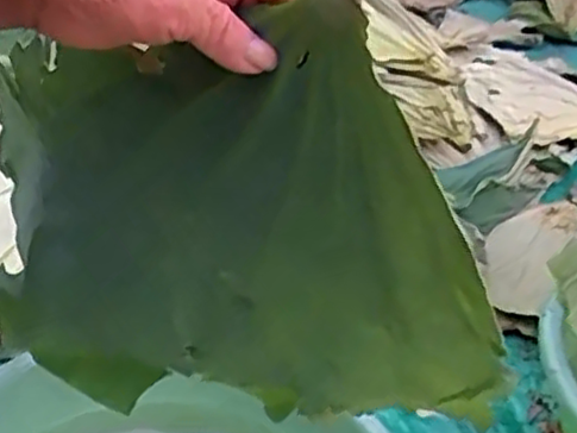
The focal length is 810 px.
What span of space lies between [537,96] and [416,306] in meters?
0.920

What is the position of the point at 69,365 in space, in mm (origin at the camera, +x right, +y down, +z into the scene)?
(-155, 105, 571)

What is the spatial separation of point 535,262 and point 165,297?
26.92 inches

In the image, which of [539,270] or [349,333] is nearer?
[349,333]

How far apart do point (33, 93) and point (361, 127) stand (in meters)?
0.228

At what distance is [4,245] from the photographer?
0.783 meters

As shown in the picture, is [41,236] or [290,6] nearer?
[290,6]

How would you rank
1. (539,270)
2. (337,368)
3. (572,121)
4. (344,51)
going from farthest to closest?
1. (572,121)
2. (539,270)
3. (337,368)
4. (344,51)

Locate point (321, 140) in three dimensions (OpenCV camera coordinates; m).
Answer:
(0.015, -0.035, 0.375)

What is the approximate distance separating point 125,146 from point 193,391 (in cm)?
29.0

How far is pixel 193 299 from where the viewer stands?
47.1 cm

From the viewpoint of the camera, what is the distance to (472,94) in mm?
1212

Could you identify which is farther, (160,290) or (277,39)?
(160,290)

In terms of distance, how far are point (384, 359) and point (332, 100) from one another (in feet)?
0.548

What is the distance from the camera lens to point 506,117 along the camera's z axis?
1.153 metres

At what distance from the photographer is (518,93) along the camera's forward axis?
126.4cm

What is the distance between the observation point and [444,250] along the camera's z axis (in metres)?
0.382

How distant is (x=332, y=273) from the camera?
42.9cm

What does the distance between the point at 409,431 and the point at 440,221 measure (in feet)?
1.359

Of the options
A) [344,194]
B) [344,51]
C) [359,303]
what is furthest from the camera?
[359,303]

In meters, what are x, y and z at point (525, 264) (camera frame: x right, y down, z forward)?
(0.304, 0.062, 1.055)

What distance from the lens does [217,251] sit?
43.5 cm

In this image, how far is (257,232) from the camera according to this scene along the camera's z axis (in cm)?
42.1
